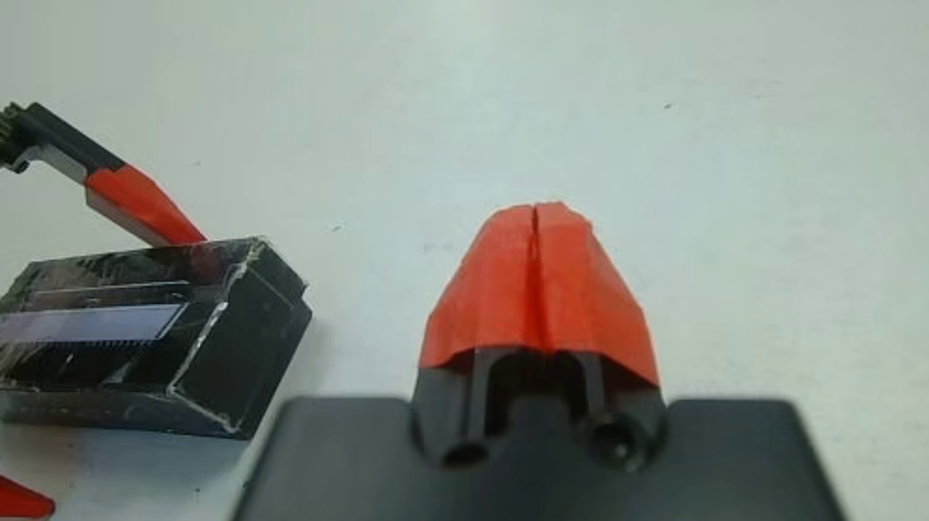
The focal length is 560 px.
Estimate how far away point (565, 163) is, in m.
0.23
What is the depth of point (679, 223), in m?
0.20
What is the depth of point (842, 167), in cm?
20.2
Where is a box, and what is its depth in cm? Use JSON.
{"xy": [238, 348], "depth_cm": 16.2}
